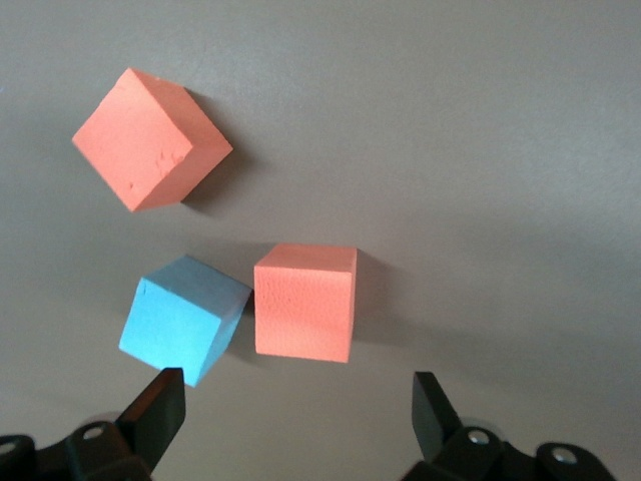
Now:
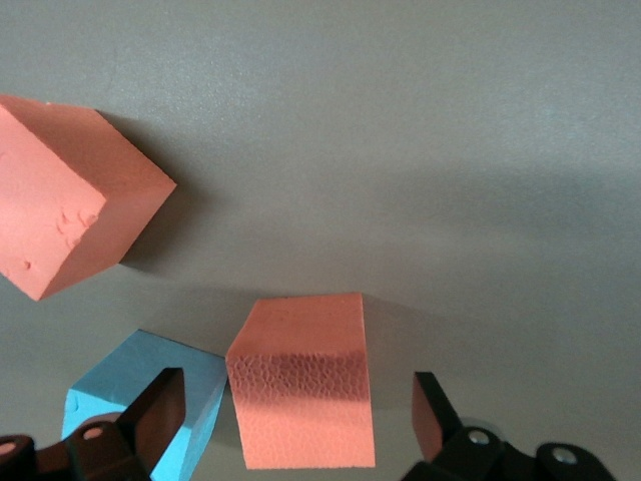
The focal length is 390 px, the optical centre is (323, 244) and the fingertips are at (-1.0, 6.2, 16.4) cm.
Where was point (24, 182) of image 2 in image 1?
[140, 129]
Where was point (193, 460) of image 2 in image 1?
[215, 353]
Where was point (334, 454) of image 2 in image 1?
[319, 349]
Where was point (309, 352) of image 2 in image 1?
[313, 273]
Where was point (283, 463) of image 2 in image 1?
[283, 352]
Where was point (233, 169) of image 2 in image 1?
[276, 143]
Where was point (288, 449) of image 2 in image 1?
[287, 341]
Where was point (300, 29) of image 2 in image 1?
[339, 48]
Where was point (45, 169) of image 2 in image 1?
[156, 122]
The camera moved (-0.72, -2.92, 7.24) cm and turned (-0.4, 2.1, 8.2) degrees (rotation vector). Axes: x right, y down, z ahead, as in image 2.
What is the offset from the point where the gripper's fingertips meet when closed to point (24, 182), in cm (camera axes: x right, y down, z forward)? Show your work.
Same point in image 1: (140, 129)
Lens distortion: small
With the camera's turn undone = (140, 129) rotated by (0.4, -2.1, -8.2) degrees = (107, 153)
Parallax in x = 107 − 24 = 83 px
Pixels from centre = 107 − 323 = -216 px
Depth = (focal length × move right − pixels from centre × move ahead) / parallax = (390 × (-0.72) − (-216) × 7.24) / 83 = (-280.8 − (-1563.84)) / 83 = 1283.04 / 83 = 15.5 cm
Right of the camera ≈ -12.1 cm
Down from the camera ≈ -2.5 cm
Offset = (right, down, depth) − fingertips = (-12.1, -2.5, 15.5) − (-1.0, 6.2, 16.4) = (-11.1, -8.7, -0.9) cm
Between the fingers? no
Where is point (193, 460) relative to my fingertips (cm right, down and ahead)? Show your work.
Same point in image 1: (215, 353)
Lens distortion: small
With the camera's turn undone = (215, 353) rotated by (0.4, -2.1, -8.2) degrees = (216, 367)
Parallax in y = 367 − 460 = -93 px
Pixels from centre = 367 − 244 = 123 px
Depth = (focal length × move down − pixels from centre × move ahead) / parallax = (390 × (-2.92) − 123 × 7.24) / (-93) = (-1138.8 − 890.52) / (-93) = -2029.32 / (-93) = 21.8 cm
Right of the camera ≈ -7.4 cm
Down from the camera ≈ 12.2 cm
Offset = (right, down, depth) − fingertips = (-7.4, 12.2, 21.8) − (-1.0, 6.2, 16.4) = (-6.4, 6.0, 5.4) cm
Between the fingers? no
